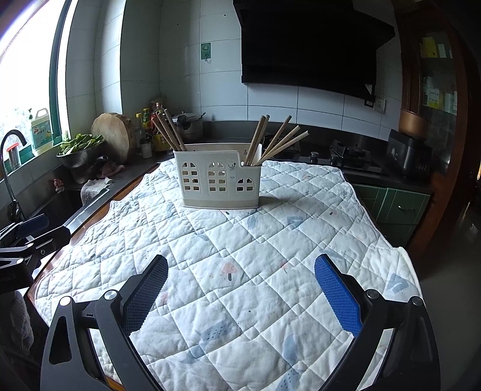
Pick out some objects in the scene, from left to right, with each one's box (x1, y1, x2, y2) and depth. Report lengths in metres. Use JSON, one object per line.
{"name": "white quilted mat", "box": [35, 160, 421, 391], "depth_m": 0.235}
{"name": "round wooden cutting board", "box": [90, 113, 136, 164], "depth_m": 0.698}
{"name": "metal cooking pot", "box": [173, 112, 206, 143], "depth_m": 0.992}
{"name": "gas stove", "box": [263, 135, 383, 174], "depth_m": 0.903}

